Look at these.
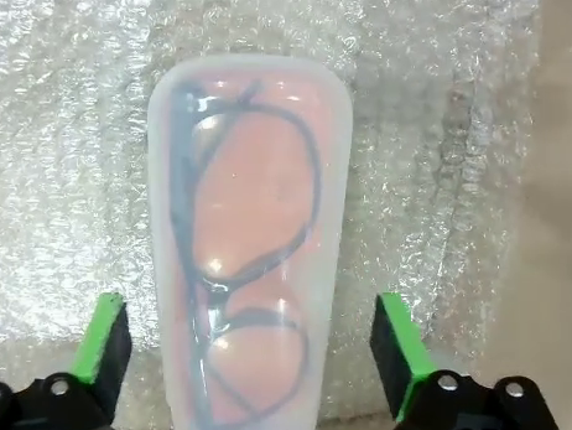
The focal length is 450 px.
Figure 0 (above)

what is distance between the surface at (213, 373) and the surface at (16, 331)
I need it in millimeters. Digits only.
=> 93
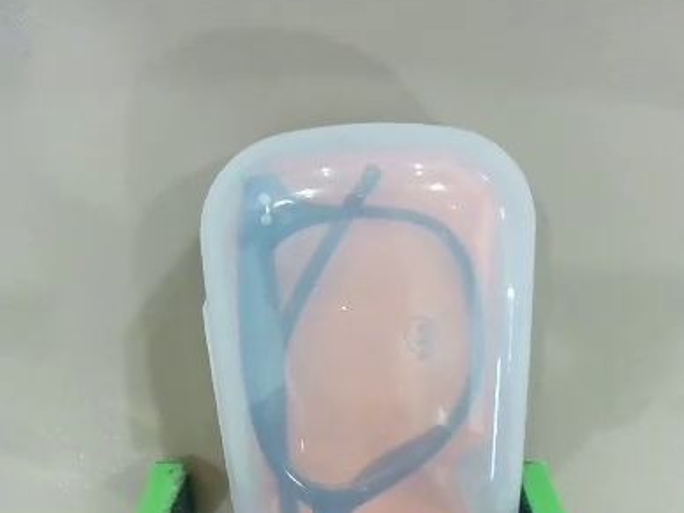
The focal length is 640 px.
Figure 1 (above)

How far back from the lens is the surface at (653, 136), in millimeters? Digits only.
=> 136
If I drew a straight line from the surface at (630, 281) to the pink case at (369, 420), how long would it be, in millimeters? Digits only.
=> 73
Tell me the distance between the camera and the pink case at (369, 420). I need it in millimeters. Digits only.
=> 118
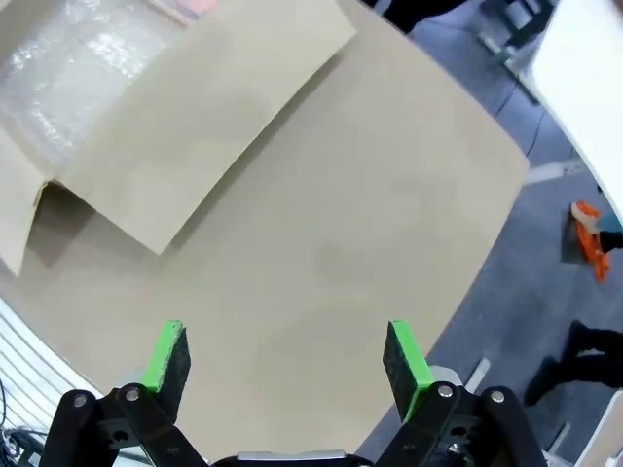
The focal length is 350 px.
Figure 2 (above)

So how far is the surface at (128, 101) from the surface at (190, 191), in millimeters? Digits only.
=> 107
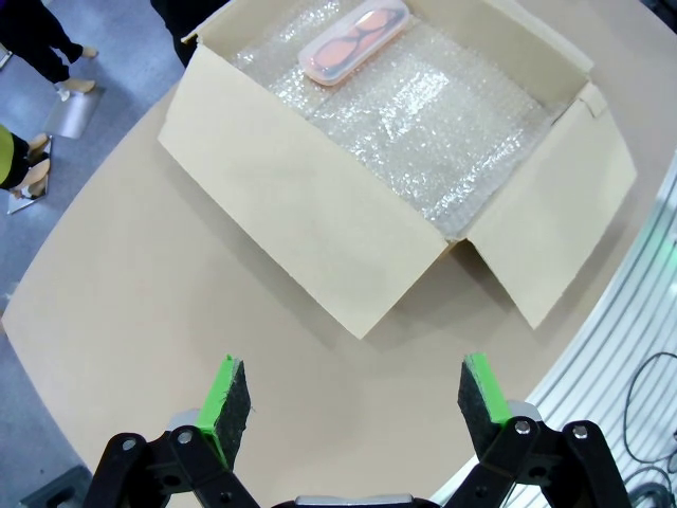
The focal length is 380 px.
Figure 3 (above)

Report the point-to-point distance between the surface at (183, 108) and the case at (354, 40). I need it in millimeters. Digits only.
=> 220
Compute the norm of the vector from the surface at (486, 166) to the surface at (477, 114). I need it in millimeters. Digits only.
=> 70
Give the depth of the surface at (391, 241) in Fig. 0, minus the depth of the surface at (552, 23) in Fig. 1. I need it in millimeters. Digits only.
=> 42
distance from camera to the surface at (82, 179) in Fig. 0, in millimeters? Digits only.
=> 151
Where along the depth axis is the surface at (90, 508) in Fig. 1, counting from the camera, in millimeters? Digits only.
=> 147
